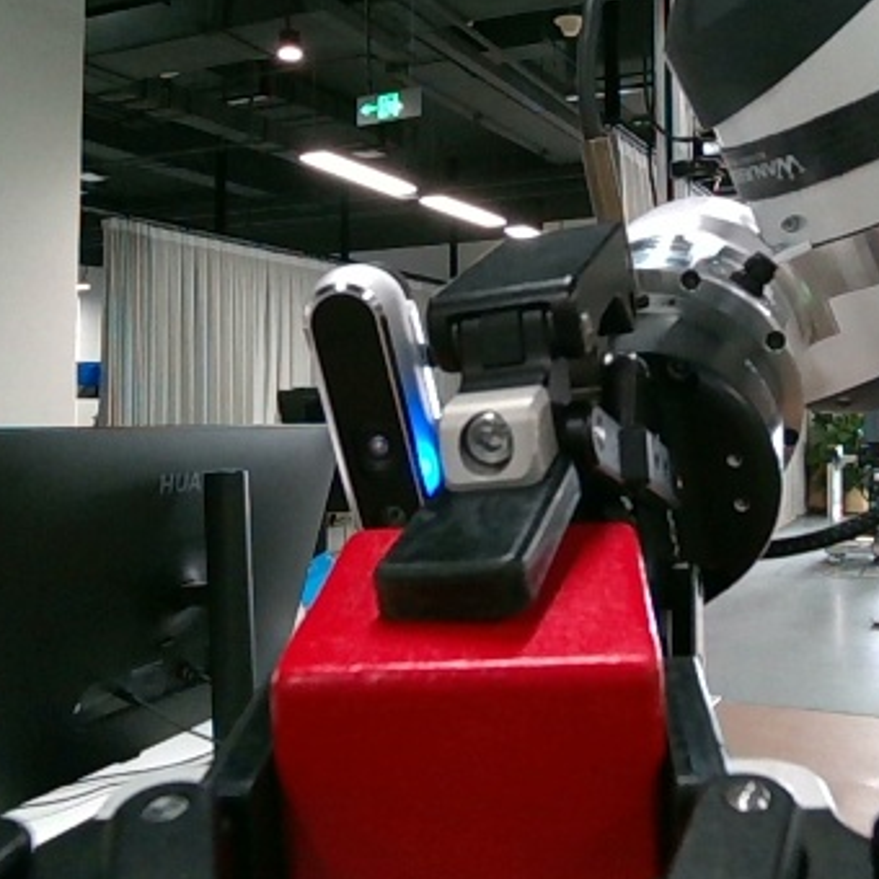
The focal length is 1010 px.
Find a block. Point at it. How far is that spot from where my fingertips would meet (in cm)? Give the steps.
Where the fingertips would meet: at (488, 710), depth ≈ 16.4 cm
Block: at (466, 732), depth ≈ 11.8 cm
Forward = object depth - fingertip depth = 11.8 - 16.4 = -4.6 cm
Right of the fingertips ≈ 0.0 cm
Down from the fingertips ≈ -1.5 cm
Total distance = √(forward² + right² + down²) = √((-4.6)² + 0.0² + (-1.5)²) = 4.8 cm
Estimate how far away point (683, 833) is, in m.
0.111
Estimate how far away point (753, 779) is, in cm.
11.8
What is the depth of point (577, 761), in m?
0.118
